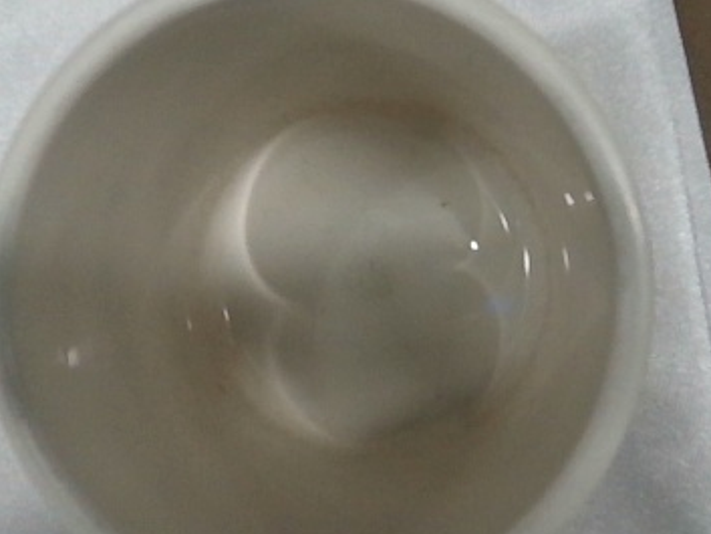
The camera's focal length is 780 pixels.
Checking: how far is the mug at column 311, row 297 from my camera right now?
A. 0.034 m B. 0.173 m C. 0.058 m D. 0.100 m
B.
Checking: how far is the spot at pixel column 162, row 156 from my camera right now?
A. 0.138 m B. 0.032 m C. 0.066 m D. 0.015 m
A.
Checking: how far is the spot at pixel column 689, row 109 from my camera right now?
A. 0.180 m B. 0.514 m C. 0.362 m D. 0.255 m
A.
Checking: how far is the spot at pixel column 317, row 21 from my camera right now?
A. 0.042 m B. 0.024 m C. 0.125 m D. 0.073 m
C.
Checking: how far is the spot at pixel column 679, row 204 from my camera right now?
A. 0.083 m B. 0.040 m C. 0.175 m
C.
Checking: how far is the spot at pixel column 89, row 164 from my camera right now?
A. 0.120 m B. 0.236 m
A.
